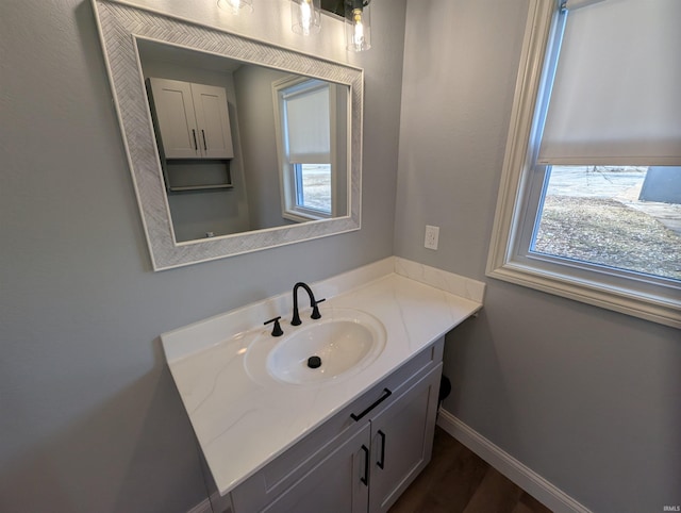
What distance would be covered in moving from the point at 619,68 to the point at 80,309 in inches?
70.1

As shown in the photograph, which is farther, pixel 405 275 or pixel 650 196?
pixel 405 275

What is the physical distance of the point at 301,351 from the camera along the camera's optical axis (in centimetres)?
114

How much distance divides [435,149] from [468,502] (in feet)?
5.49

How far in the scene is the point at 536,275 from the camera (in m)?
1.14

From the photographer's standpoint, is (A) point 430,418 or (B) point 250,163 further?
(A) point 430,418

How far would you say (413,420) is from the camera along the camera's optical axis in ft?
3.93

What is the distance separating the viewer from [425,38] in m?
1.28

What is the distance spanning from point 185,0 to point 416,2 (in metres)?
1.02

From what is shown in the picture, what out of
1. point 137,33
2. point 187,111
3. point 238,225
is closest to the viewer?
point 137,33

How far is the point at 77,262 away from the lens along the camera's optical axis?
0.78 meters

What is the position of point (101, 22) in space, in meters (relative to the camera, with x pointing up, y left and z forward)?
(0.58, 0.59, 0.69)

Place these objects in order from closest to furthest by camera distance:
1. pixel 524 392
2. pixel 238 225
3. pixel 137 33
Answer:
pixel 137 33
pixel 238 225
pixel 524 392

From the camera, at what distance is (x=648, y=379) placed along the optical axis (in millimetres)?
962

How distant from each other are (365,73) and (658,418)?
1.71m

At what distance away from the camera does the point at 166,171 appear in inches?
34.1

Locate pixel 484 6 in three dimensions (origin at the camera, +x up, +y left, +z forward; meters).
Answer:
(0.97, -0.56, 1.09)

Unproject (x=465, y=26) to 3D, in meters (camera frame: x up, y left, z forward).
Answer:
(0.94, -0.51, 1.15)

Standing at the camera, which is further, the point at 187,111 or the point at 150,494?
the point at 150,494

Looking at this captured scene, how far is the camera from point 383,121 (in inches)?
54.7

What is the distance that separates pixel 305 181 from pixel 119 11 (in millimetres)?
725

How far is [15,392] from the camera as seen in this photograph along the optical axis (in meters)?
0.76

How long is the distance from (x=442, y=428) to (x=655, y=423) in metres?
0.96
